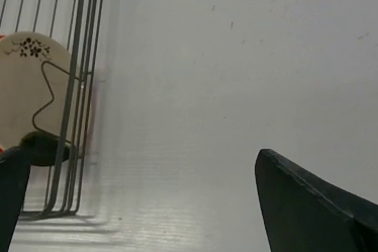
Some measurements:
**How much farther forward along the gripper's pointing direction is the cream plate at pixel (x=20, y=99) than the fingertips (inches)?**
7.6 in

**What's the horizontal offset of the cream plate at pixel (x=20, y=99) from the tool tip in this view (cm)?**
left: 13.8 cm

